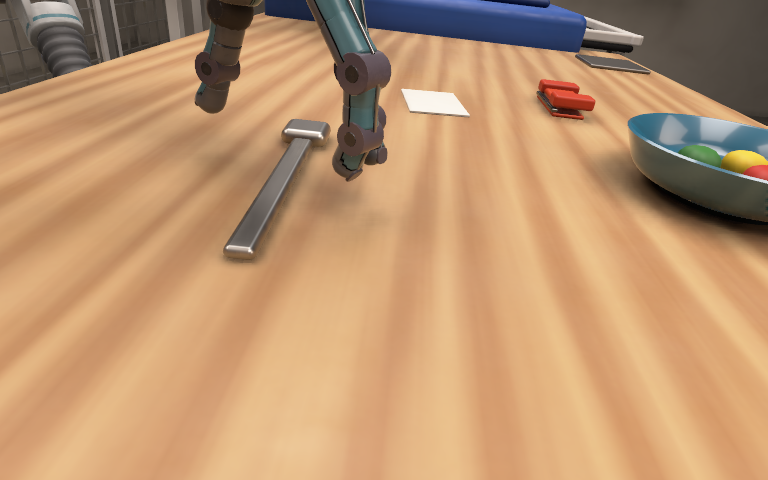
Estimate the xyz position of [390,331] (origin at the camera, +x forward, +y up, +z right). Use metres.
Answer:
(0.220, -0.042, 0.003)

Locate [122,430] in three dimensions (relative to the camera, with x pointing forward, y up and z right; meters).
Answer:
(0.163, -0.066, -0.090)

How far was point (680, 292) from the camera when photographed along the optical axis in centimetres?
27.3

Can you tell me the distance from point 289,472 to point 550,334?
0.450ft

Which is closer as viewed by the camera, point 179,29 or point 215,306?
point 215,306

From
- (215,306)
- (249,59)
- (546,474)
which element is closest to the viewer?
(546,474)

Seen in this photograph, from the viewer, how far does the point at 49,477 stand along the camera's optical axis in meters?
0.147

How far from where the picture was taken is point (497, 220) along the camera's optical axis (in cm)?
32.8

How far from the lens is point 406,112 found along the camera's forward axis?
1.760ft

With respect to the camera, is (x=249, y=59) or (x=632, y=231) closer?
(x=632, y=231)

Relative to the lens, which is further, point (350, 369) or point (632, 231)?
point (632, 231)

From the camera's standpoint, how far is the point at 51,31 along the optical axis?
0.990 meters

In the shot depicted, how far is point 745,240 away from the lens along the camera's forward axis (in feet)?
1.117

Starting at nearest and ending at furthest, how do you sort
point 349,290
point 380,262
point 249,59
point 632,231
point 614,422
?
1. point 614,422
2. point 349,290
3. point 380,262
4. point 632,231
5. point 249,59

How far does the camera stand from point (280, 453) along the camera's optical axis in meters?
0.162

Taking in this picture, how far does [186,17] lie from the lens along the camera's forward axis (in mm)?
4255

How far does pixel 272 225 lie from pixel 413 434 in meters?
0.163

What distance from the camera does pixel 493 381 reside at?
200mm

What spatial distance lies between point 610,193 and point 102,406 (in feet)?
1.232

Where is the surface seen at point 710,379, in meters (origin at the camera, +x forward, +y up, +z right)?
(0.214, -0.063, 0.147)

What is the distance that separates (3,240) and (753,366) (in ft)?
1.252

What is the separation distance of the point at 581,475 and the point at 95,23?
3.490 metres

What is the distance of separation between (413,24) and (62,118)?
875 millimetres
